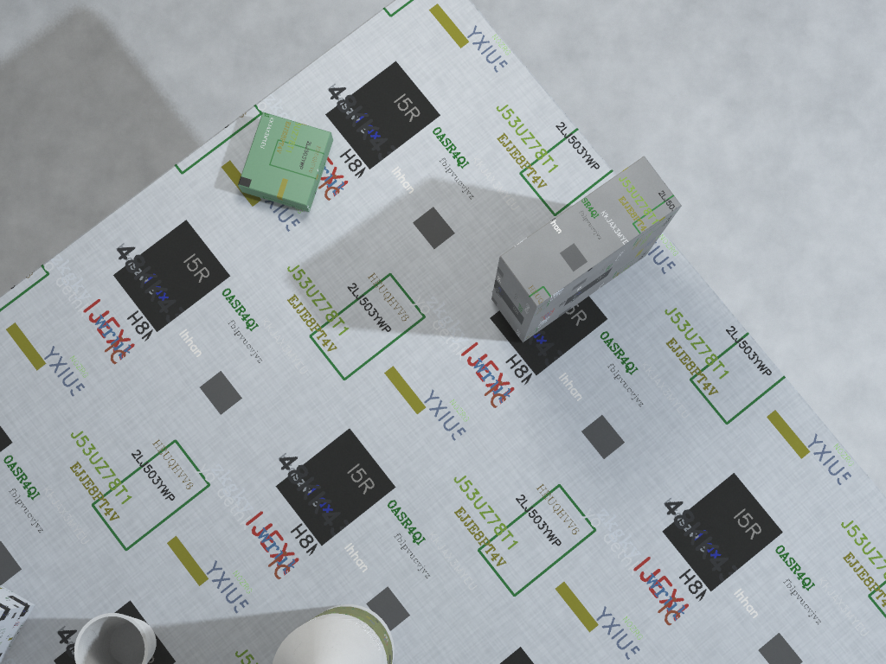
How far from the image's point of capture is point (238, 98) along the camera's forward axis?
203.0cm

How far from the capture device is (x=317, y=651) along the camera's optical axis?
3.370ft

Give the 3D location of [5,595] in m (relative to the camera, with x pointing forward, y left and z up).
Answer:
(1.271, 0.408, -0.246)

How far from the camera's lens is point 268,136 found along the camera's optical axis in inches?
52.71

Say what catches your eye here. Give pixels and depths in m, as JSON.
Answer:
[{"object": "box", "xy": [582, 248], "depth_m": 1.137}]

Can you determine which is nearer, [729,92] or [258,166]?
[258,166]

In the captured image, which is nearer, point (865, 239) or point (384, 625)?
point (384, 625)

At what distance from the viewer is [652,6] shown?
205.0cm

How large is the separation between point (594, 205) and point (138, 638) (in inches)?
23.37

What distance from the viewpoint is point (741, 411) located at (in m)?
1.327

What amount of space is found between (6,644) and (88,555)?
10.9cm

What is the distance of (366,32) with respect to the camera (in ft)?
4.542

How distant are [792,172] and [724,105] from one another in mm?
142

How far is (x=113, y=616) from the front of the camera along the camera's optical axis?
48.23 inches

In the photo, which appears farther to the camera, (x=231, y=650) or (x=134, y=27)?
(x=134, y=27)

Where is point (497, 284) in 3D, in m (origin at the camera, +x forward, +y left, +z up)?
(1.245, -0.050, 0.043)

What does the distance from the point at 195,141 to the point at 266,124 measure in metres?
0.711

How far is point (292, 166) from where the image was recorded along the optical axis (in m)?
1.334
